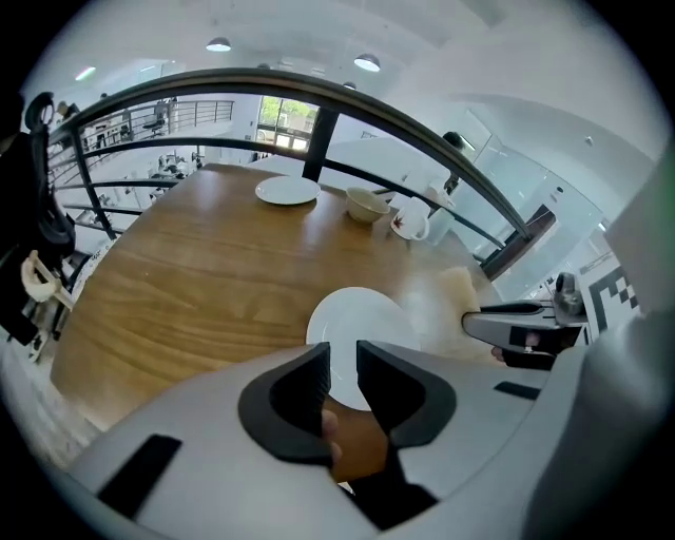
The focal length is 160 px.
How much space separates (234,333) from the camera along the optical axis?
0.143 m

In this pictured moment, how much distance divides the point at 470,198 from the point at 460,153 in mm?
3298

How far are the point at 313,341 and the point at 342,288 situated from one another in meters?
0.091

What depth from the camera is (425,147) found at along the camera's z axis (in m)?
0.411

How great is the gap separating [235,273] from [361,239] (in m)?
0.237

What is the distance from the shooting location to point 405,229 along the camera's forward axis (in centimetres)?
38.5

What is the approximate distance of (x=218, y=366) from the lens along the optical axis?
4.63 inches

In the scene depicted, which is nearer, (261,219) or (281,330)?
(281,330)

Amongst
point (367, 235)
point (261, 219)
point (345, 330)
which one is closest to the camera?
point (345, 330)

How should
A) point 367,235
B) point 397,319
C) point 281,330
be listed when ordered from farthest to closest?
point 367,235 > point 397,319 > point 281,330

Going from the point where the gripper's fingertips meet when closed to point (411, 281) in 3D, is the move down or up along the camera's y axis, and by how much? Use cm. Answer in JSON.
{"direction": "up", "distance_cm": 2.8}

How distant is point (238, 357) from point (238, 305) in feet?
0.191

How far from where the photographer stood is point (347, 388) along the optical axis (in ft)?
0.465

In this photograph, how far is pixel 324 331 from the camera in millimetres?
172

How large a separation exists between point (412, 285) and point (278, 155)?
524 millimetres

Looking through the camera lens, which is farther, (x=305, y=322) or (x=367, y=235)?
(x=367, y=235)

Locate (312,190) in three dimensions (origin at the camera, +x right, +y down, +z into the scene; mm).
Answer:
(-67, -193, 368)

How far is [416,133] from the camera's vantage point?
1.224 feet

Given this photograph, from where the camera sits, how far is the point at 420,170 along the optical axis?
1.543m

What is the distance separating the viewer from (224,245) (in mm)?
204

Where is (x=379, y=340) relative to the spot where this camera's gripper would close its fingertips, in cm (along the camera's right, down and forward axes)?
(4.3, 4.0, 8.2)

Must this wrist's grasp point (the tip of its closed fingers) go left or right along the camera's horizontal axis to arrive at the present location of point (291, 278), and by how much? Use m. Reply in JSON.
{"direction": "left", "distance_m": 0.074}

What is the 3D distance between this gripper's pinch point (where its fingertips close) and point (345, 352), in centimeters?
7.3

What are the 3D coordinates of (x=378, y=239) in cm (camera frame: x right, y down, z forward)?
(8.6, -6.3, 34.8)

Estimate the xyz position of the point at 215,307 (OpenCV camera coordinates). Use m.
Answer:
(-0.141, 0.045, 0.151)

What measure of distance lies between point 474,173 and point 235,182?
0.820m

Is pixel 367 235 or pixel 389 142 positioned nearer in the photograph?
pixel 367 235
